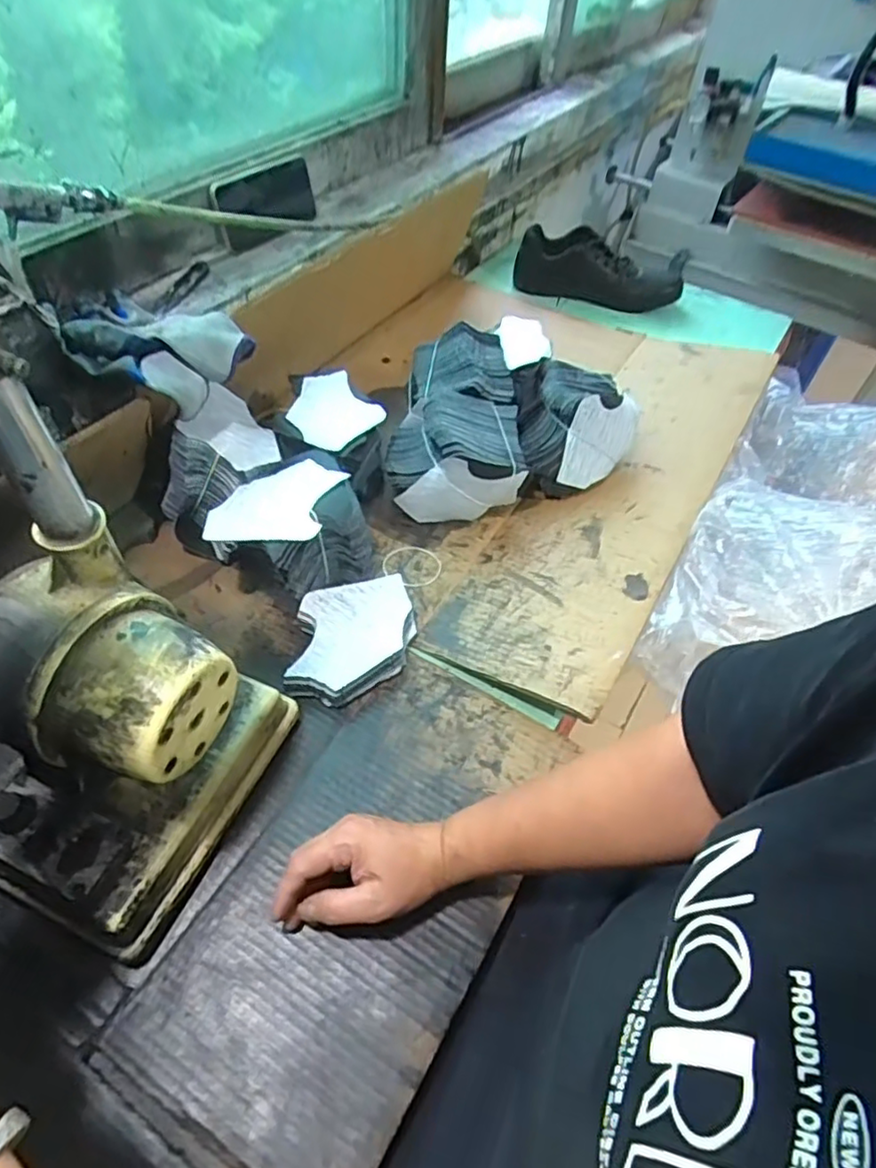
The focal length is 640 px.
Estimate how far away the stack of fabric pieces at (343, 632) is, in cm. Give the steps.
Edge pixels: (297, 617), (415, 617)
Real size ≈ 11.5 cm
Size in the image = 415 - 297 = 118 px
Distance = focal length × real size / size in the image = 640 × 11.5 / 118 = 62.4 cm
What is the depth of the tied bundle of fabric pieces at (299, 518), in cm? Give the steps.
Edge pixels: (203, 538), (349, 478)
Real size ≈ 16.2 cm
Size in the image = √((349 - 203)² + (538 - 478)²) = 158 px
Distance = focal length × real size / size in the image = 640 × 16.2 / 158 = 65.6 cm
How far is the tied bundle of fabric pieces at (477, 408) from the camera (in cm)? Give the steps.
Edge pixels: (508, 316), (470, 521)
Real size ≈ 24.8 cm
Size in the image = √((508 - 470)² + (521 - 316)²) = 208 px
Distance = focal length × real size / size in the image = 640 × 24.8 / 208 = 76.3 cm
